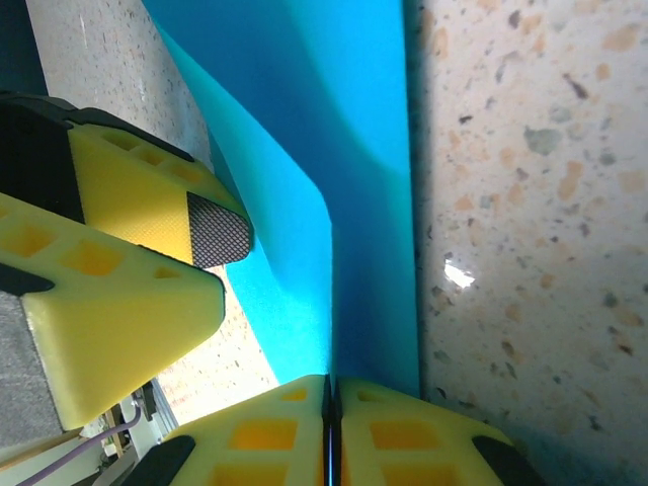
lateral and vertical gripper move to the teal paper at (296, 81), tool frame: left: 0.8 cm, up: 6.7 cm
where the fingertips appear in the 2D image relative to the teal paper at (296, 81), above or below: below
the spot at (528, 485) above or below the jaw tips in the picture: below
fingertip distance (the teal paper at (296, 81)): 7.1 cm
